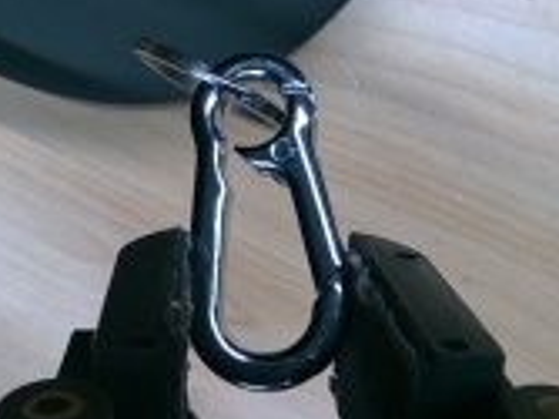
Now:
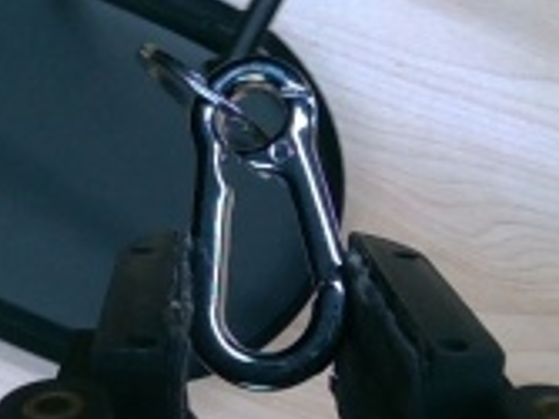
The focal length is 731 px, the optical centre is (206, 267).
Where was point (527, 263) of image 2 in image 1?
out of view
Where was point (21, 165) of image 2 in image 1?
out of view
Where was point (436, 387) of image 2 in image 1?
on the gripper
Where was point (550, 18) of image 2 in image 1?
out of view
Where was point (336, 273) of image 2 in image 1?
on the gripper
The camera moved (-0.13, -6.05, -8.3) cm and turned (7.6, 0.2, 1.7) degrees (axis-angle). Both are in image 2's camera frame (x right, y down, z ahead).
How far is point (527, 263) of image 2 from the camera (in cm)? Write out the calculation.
In image 1: out of view, so can't triangulate
Estimated depth ≈ 31.2 cm
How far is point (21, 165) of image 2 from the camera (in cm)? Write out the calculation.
In image 1: out of view, so can't triangulate
Estimated depth ≈ 30.8 cm
